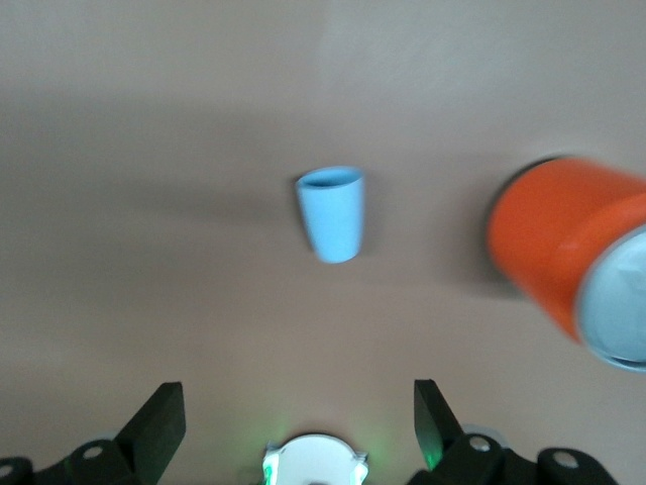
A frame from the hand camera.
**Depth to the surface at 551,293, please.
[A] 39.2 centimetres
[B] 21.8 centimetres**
A

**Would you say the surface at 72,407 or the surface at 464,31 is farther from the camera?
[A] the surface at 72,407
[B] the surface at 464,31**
A

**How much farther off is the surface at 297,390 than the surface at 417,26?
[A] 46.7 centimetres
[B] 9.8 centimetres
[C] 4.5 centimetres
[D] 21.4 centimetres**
D

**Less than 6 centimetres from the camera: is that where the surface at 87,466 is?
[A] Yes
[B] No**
B

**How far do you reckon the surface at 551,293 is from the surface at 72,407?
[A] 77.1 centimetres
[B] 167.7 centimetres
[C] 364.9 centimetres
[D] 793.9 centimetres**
A

